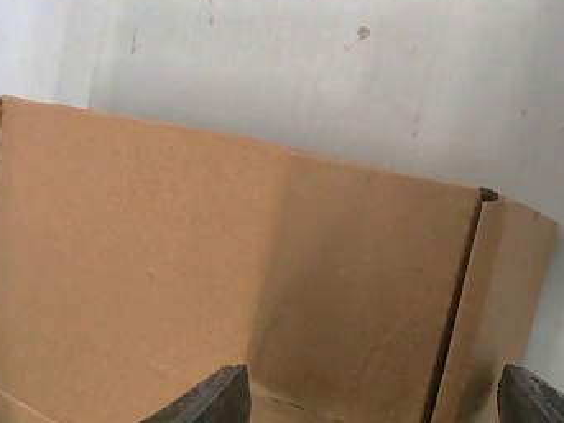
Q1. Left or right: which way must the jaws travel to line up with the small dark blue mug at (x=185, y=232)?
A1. This image doesn't seem to have a small dark blue mug in it.

